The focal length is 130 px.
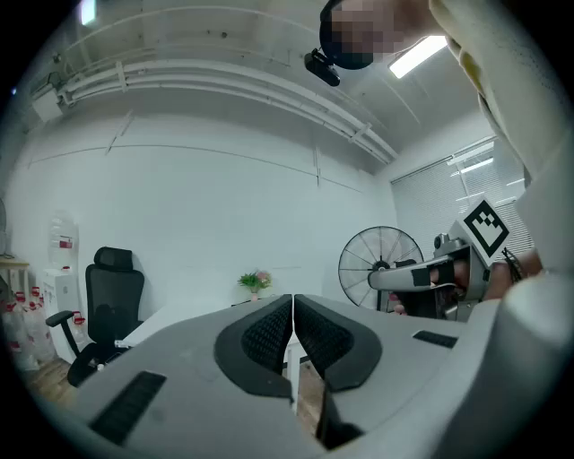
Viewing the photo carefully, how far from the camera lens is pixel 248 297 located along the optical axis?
3.365 feet

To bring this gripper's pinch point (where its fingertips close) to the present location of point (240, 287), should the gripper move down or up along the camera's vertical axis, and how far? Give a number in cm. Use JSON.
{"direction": "down", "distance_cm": 43.5}

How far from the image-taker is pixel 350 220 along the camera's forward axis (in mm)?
1717

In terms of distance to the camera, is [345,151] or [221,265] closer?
[221,265]

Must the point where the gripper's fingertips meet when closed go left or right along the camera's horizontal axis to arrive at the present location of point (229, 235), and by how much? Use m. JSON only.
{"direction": "left", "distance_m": 0.518}

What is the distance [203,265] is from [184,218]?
1.362 ft

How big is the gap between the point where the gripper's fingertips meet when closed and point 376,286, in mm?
124

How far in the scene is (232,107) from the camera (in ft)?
4.347

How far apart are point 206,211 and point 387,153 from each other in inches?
109.69

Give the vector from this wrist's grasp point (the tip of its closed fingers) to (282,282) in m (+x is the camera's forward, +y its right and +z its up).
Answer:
(1.064, -0.077, -0.447)

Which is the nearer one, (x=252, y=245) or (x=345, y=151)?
(x=252, y=245)

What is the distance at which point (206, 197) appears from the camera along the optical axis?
104.1 centimetres

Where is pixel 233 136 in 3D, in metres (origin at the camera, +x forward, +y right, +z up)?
(1.255, -0.622, 0.997)

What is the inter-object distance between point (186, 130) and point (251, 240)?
1.376 meters

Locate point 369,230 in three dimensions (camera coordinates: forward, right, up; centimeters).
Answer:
(116.3, 73.1, -2.9)

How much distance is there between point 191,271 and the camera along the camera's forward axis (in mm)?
885

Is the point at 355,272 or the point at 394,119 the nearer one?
the point at 355,272

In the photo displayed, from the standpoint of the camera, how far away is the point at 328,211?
62.13 inches

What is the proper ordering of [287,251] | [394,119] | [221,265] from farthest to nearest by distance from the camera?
[394,119], [287,251], [221,265]

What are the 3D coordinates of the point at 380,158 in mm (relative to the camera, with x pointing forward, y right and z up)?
(1920, 1539, 1192)

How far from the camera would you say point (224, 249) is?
102.9 centimetres

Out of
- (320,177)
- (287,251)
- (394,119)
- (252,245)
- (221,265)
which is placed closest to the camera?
(221,265)

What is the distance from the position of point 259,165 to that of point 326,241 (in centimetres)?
109.4

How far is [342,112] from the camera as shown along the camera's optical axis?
4.168ft

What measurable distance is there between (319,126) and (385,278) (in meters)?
2.524

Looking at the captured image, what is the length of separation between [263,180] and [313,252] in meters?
0.891

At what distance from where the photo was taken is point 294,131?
1653mm
